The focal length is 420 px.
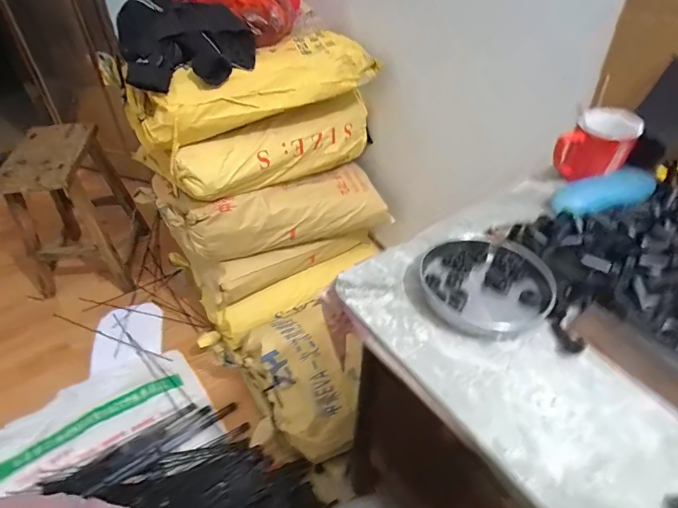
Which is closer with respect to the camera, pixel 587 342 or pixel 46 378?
pixel 587 342

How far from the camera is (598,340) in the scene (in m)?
0.456

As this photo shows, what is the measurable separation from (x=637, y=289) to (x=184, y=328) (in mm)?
1310

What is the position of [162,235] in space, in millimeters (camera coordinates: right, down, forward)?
(-799, -83, 1821)

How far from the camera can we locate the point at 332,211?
4.253ft

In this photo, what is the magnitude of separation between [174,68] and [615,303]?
100.0 centimetres

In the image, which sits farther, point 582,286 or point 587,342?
point 582,286

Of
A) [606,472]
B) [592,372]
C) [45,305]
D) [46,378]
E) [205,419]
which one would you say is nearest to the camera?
[606,472]

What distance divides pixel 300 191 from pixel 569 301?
0.877 meters

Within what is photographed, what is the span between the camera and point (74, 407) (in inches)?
50.04

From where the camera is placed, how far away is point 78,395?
1286 millimetres

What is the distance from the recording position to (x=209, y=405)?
123.0cm

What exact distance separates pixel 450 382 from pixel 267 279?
3.096ft

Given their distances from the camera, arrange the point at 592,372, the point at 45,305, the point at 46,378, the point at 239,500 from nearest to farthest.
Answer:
the point at 592,372
the point at 239,500
the point at 46,378
the point at 45,305

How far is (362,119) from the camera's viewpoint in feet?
4.244

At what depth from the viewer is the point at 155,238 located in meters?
1.866

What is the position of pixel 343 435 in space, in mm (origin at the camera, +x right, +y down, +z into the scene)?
(5, 426, 993)

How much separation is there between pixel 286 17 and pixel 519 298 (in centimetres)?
96.7

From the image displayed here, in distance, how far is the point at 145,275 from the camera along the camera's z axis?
1791 mm

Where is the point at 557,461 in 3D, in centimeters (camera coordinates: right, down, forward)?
(18.1, 17.4, 37.2)

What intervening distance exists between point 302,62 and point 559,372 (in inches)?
39.22

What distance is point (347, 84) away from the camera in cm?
114.6
